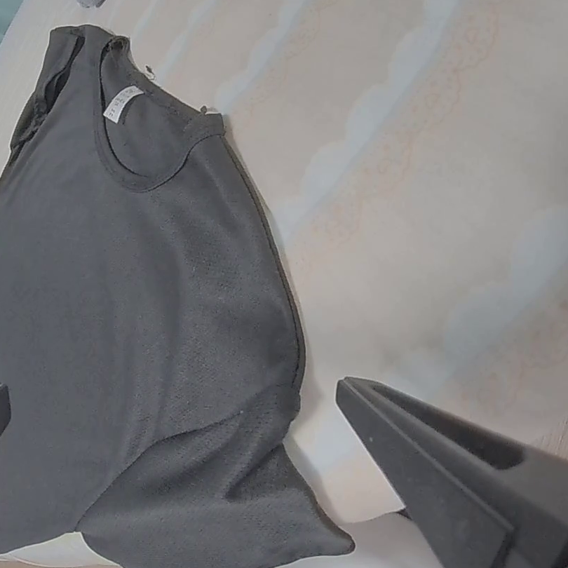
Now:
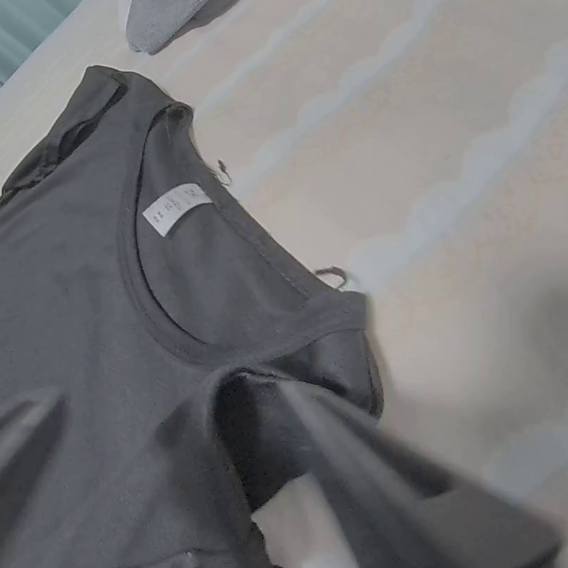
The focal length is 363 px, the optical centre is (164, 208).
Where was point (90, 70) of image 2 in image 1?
[53, 33]
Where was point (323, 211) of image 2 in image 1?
[204, 73]
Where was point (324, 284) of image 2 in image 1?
[205, 113]
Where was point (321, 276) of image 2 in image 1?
[205, 111]
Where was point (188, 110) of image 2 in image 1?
[126, 40]
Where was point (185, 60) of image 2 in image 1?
[120, 4]
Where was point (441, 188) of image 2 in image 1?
[265, 34]
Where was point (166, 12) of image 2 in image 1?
out of view
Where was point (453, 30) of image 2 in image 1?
out of view
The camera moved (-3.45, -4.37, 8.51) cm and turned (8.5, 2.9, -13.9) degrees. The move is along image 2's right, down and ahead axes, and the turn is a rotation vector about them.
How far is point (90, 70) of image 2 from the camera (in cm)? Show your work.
In image 1: (53, 33)
Lens distortion: too large to triangulate
Depth by eye ≈ 34.7 cm
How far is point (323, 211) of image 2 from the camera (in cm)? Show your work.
In image 1: (204, 73)
Lens distortion: too large to triangulate
Depth by eye ≈ 13.7 cm
